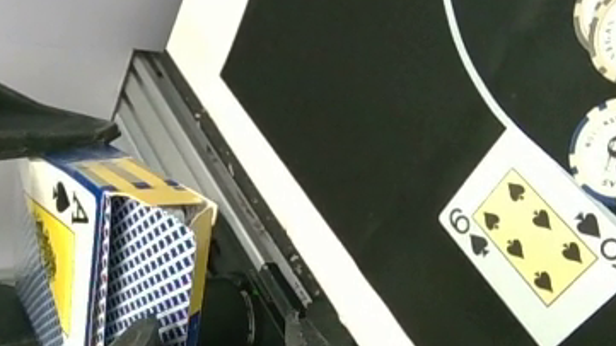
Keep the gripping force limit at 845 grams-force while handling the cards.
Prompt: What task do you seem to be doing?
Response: Handling playing cards

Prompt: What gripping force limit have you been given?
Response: The gripping force limit is 845 grams-force.

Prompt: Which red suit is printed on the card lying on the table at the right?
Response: The suit printed on that card is not red; it is black spades.

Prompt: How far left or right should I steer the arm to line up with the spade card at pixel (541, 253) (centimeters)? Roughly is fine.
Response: right 14 centimetres

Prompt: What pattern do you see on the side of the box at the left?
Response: It has a repeating blue and white diamond-like pattern.

